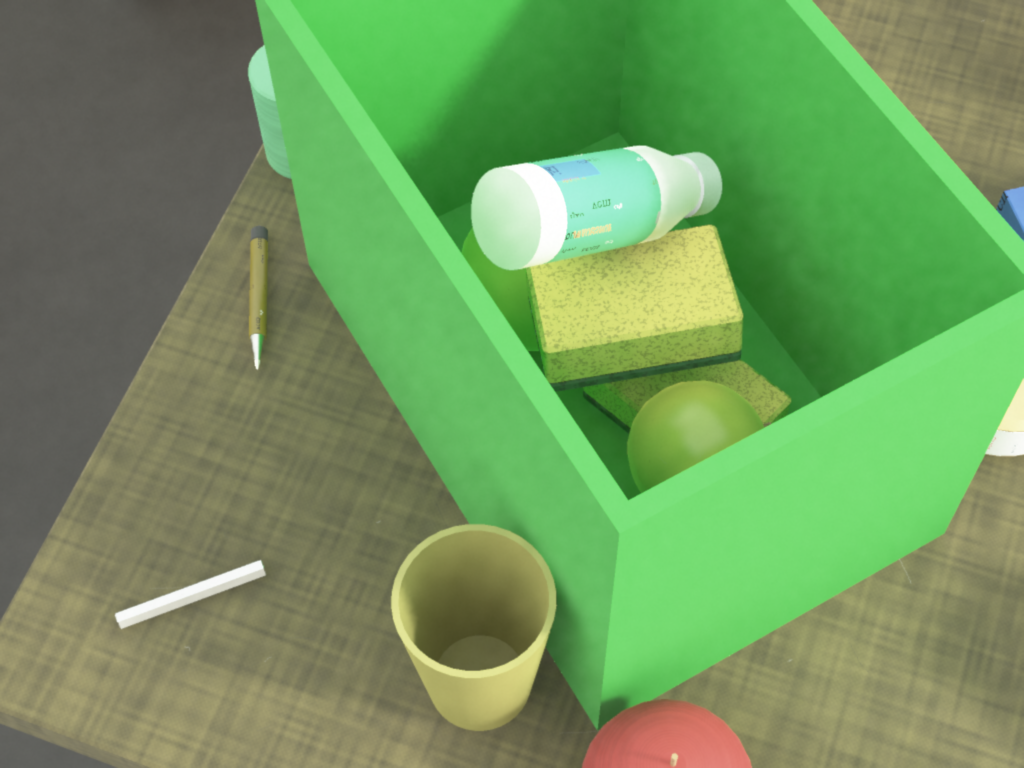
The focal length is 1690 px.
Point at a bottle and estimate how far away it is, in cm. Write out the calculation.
Location: (588, 203)
Edge pixels: (589, 154), (605, 250)
Span in pixels = √((605 - 589)² + (250 - 154)²) = 97 px
Physical span ≈ 4.3 cm
Depth = focal length × physical span / span in pixels = 1690 × 4.3 / 97 = 74.9 cm
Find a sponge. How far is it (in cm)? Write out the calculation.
Location: (636, 310)
Edge pixels: (534, 325), (734, 291)
Span in pixels = √((734 - 534)² + (325 - 291)²) = 203 px
Physical span ≈ 9.3 cm
Depth = focal length × physical span / span in pixels = 1690 × 9.3 / 203 = 77.4 cm
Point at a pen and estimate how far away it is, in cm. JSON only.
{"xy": [258, 291], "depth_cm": 89.6}
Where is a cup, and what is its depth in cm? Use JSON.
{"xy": [475, 621], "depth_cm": 79.3}
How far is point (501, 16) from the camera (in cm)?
81.7
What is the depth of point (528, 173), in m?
0.721
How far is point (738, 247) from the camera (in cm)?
87.7
